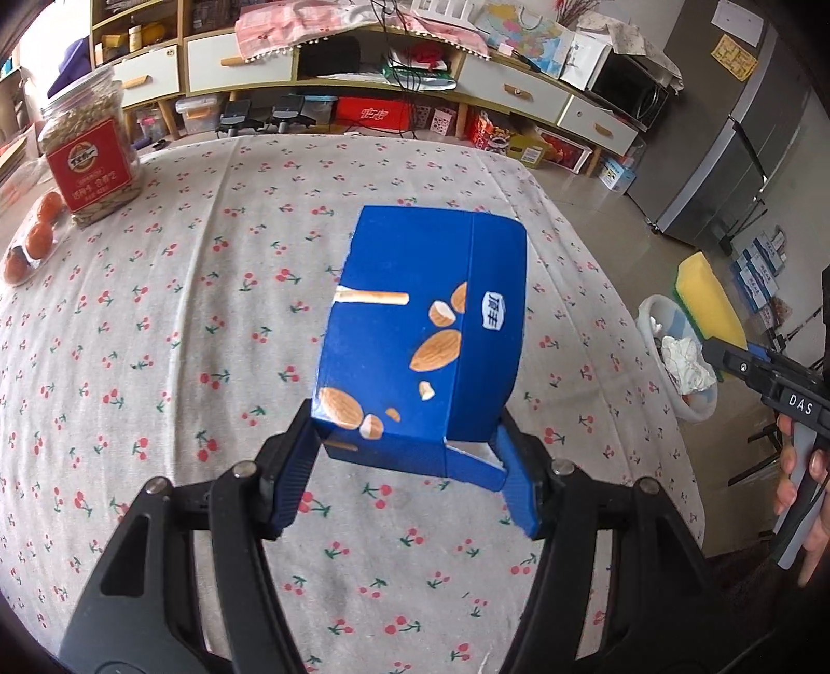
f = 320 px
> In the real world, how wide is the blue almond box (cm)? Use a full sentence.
Measured across, the blue almond box comes to 6.6 centimeters.
